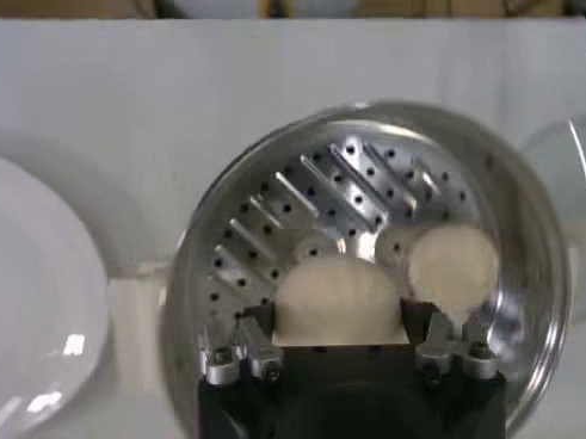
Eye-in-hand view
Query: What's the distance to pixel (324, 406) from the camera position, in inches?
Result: about 4.7in
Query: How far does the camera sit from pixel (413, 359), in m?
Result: about 0.149m
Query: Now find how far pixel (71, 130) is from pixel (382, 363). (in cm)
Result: about 40.8cm
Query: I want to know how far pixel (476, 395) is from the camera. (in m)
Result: about 0.131m
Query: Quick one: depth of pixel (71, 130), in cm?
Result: about 42.7cm
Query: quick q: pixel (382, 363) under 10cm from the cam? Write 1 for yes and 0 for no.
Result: 0
